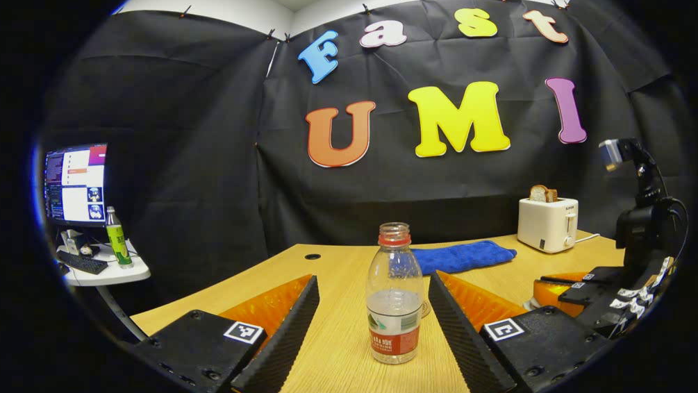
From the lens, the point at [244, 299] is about 35.3 cm away.
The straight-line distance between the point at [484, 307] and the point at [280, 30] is 166.5 cm.
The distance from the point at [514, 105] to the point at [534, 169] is 24.6 cm.
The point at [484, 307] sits 8.4 cm from the camera.
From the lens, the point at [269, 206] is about 81.6 cm away.
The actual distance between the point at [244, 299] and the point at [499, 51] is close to 113.1 cm.
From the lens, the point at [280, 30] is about 99.1 cm away.
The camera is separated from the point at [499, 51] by 49.0 cm.
